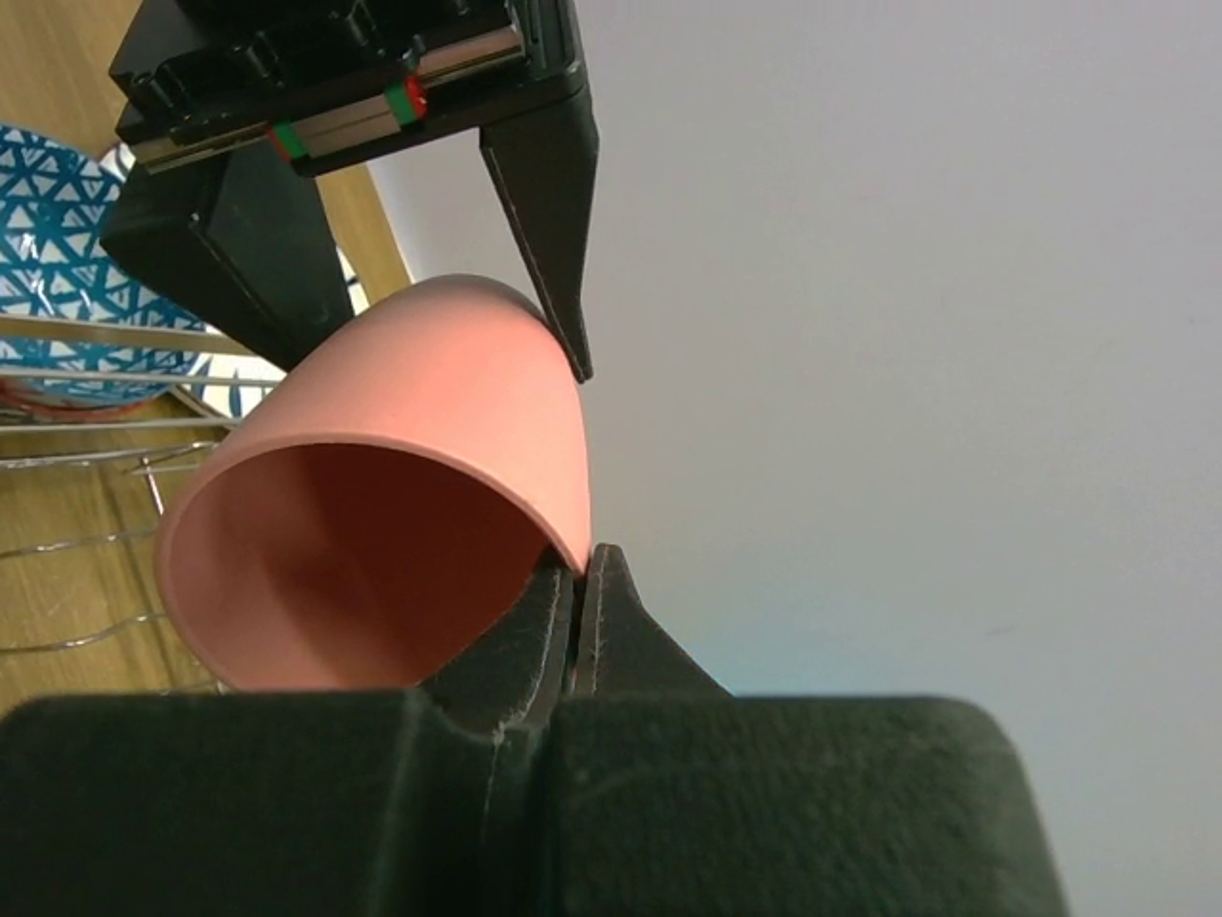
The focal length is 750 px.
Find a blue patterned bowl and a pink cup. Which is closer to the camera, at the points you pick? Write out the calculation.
Blue patterned bowl: at (58, 276), depth ≈ 33.3 cm
Pink cup: at (371, 520), depth ≈ 18.2 cm
Compare the depths: 18.2 < 33.3
Closer: pink cup
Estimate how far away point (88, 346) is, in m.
0.33
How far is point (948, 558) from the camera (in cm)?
51.9
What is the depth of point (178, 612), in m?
0.13
